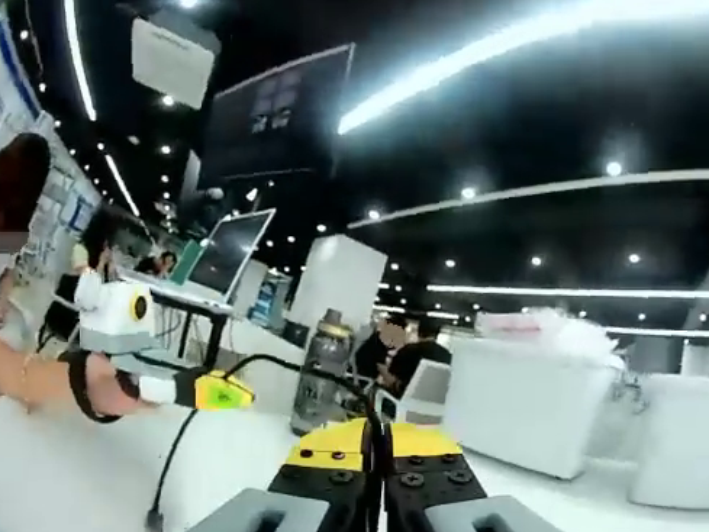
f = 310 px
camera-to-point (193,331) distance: 1.7 m
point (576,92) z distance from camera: 1.6 m
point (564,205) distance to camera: 2.9 m
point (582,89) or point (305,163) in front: point (305,163)
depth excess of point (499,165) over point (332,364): 2.3 m
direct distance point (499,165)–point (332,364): 3.0 m
